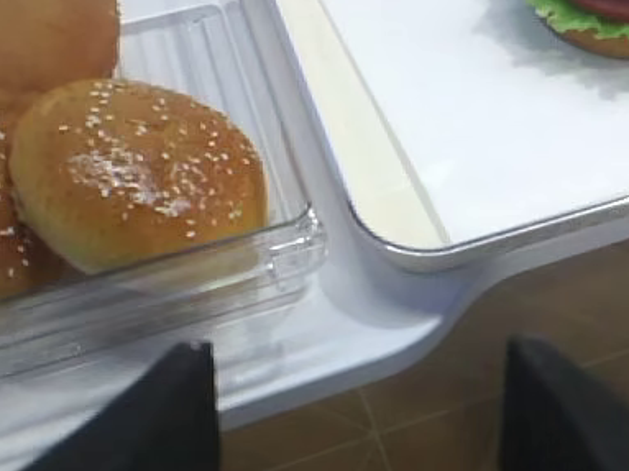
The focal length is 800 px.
### Were this image turned on its side clockwise, would the plain brown bun seen at (4, 7) be shown below or above the golden sesame bun seen at (130, 173)?
Above.

### In standard pixel coordinates, does the golden sesame bun seen at (130, 173) have a smaller x-coordinate than the plain brown bun seen at (4, 7)?
No.

